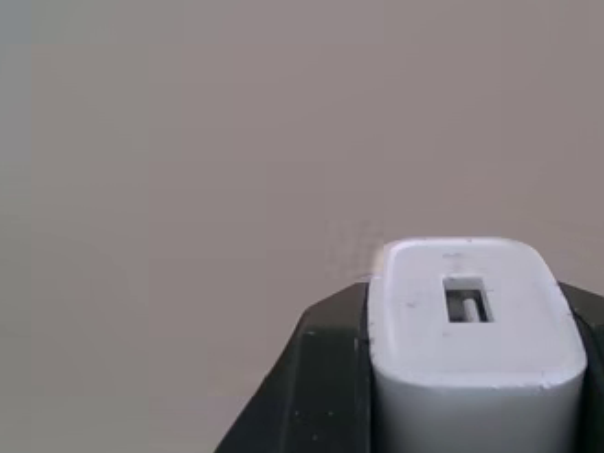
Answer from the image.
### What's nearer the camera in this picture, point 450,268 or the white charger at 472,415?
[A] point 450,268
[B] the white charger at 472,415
B

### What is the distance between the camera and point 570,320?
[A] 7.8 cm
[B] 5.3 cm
A

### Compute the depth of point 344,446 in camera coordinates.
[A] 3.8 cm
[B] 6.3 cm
B

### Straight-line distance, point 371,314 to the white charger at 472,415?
1.7 cm

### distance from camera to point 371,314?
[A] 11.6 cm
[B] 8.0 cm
B

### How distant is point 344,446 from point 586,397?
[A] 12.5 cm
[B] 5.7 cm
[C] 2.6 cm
C

